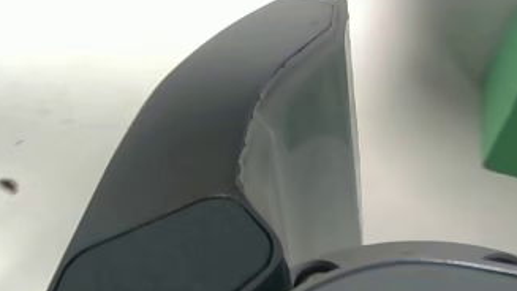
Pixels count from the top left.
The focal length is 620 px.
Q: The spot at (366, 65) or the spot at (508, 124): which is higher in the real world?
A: The spot at (508, 124).
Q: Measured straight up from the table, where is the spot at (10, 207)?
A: 0.0 inches.
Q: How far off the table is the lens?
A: 7.3 inches.
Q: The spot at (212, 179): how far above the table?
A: 5.3 inches.
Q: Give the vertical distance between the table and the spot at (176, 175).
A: 5.3 inches.
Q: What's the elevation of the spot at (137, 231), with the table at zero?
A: 5.6 inches.
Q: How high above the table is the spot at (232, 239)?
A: 5.6 inches.
